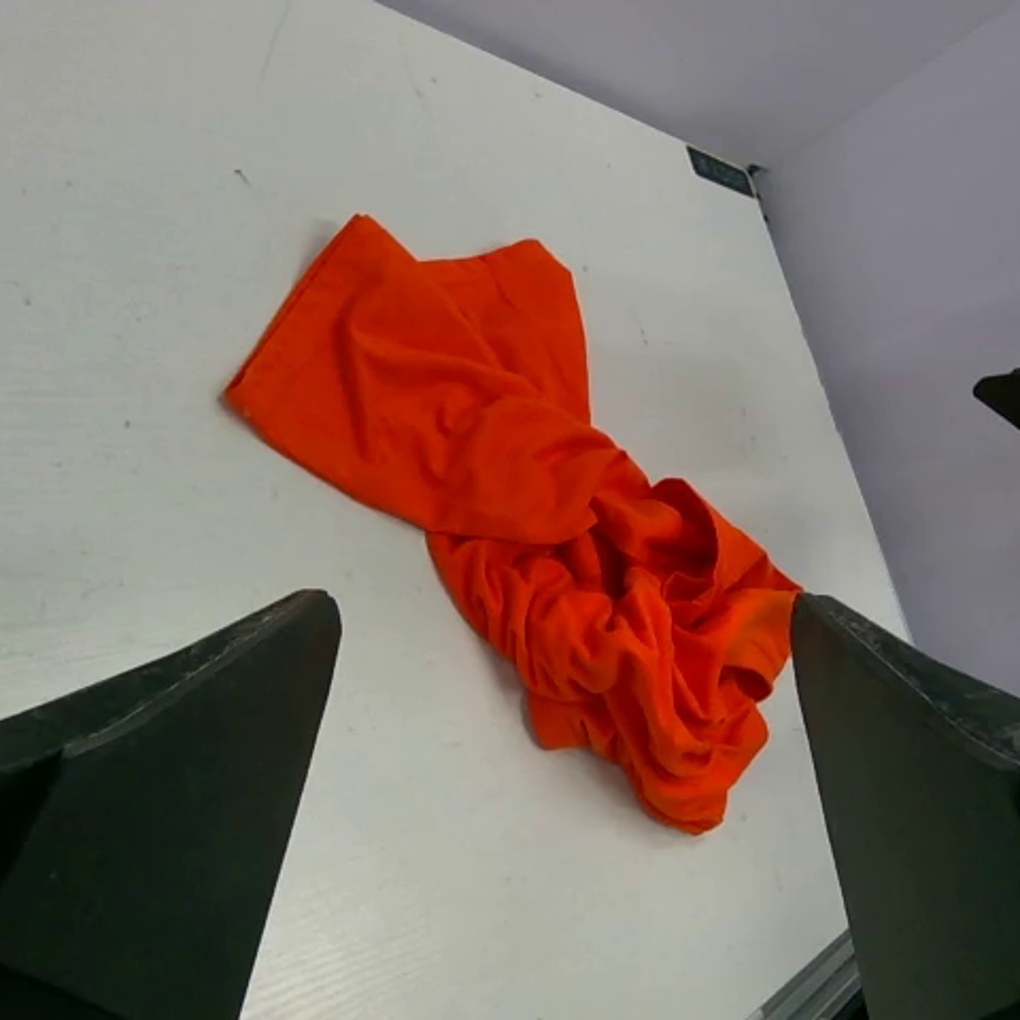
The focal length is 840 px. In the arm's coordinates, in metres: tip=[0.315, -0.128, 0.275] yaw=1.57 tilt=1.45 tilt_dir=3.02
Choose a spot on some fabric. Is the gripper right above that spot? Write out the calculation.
Fabric: at (423, 383)
Where the gripper would land: (111, 805)
Offset right in the image ≈ 0.096 m
Offset up in the image ≈ 0.240 m
Image right, in the arm's axes = (cos(yaw), sin(yaw)) = (cos(1.57), sin(1.57)) = (0.001, 1.000)
Image up, in the arm's axes = (-sin(yaw), cos(yaw)) = (-1.000, 0.001)
Move = offset right * image right + offset up * image up = 0.096 * (0.001, 1.000) + 0.240 * (-1.000, 0.001) = (-0.240, 0.096) m
New position = tip + move = (0.315, -0.128) + (-0.240, 0.096) = (0.075, -0.032) m
Distance to move = sqrt((-0.240)^2 + 0.096^2) = 0.258 m
Lined up (within 0.02 m)? 0.258 >= 0.02, so no
